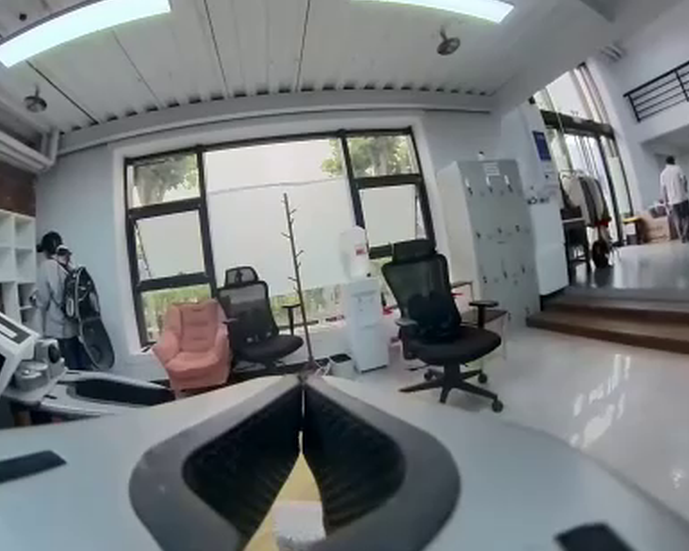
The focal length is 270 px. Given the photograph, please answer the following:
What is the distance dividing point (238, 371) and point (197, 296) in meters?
0.96

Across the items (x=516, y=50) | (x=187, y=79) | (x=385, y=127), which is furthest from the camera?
(x=385, y=127)

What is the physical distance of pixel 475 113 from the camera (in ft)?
10.46

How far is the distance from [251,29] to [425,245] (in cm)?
216.8

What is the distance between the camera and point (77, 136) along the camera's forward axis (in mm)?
1883

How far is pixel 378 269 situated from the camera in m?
3.19

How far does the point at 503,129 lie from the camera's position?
3292 millimetres

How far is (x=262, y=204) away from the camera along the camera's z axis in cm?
283.2

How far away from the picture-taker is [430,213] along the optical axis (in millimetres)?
3262

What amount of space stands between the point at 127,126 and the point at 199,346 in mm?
2451

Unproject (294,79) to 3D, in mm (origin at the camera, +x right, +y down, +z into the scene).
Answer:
(-457, -1974, 2274)

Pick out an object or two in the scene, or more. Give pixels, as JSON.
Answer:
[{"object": "lid", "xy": [294, 534]}]

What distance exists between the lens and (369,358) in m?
2.48

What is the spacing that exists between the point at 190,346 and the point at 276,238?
1.42 metres

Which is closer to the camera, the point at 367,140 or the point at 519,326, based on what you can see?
the point at 519,326

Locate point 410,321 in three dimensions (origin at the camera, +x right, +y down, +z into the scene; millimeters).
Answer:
(399, 276, 1633)

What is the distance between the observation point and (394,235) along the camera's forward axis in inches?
128.18

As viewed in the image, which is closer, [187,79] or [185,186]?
[187,79]
